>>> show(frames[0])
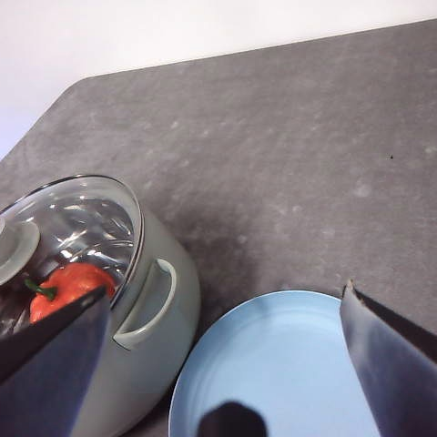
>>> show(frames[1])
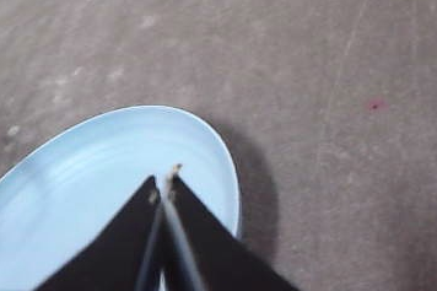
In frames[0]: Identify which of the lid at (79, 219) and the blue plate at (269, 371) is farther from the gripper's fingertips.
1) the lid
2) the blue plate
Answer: 1
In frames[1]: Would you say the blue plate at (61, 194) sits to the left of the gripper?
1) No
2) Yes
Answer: 2
